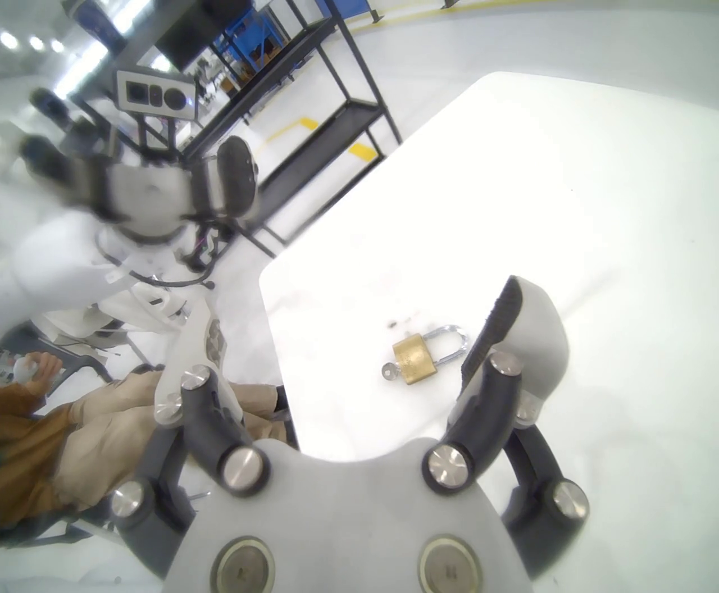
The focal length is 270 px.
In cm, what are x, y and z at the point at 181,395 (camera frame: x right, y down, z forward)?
(-5.2, 3.3, 7.9)

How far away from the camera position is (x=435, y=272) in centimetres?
33.4

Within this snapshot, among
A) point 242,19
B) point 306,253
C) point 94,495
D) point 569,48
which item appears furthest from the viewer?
point 242,19

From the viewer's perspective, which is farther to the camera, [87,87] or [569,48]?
[569,48]

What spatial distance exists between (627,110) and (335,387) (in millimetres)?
490

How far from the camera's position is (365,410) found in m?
0.296

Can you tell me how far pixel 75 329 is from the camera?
1140 mm

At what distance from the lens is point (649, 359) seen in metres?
0.190

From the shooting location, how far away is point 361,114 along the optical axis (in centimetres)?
121.9

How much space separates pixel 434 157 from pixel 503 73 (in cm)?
20.9

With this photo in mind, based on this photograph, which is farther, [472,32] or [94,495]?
[472,32]

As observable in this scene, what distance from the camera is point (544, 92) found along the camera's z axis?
1.246 feet

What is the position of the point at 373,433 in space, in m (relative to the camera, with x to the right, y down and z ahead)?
(0.018, 0.157, 0.280)

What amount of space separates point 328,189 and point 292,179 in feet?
1.937

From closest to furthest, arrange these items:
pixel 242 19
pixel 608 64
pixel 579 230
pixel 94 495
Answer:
pixel 579 230 → pixel 94 495 → pixel 608 64 → pixel 242 19

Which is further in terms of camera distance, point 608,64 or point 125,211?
point 608,64

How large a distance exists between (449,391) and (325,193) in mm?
1775

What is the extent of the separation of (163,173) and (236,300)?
1722 mm

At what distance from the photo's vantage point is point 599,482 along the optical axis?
6.88 inches

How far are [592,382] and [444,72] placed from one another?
2256 mm

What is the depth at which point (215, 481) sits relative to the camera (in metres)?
0.057

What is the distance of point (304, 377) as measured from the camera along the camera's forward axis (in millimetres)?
366

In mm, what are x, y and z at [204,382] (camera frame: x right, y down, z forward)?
(-46, 30, 81)
